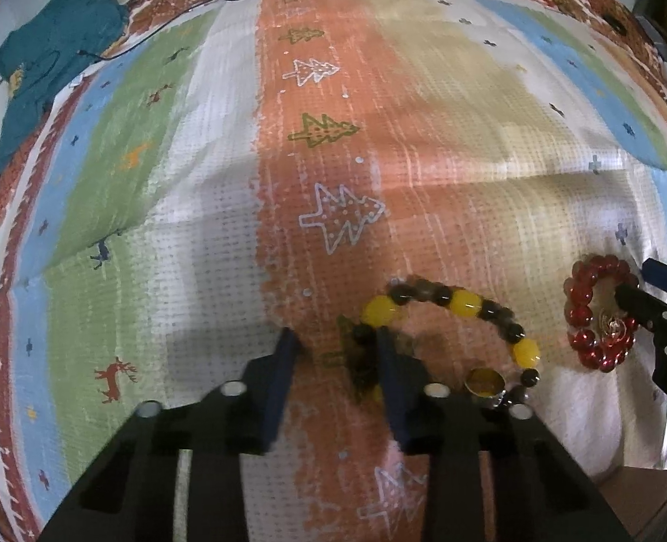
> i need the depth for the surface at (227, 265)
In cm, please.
I'd say 12.9 centimeters.
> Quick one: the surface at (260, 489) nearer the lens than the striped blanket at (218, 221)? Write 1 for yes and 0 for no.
1
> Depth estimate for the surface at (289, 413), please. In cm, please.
10.7 centimeters or so.
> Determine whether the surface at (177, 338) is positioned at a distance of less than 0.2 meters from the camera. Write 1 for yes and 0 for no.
1
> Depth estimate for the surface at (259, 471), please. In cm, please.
Approximately 9.7 centimeters.
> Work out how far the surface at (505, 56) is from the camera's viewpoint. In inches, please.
Looks like 7.1 inches.
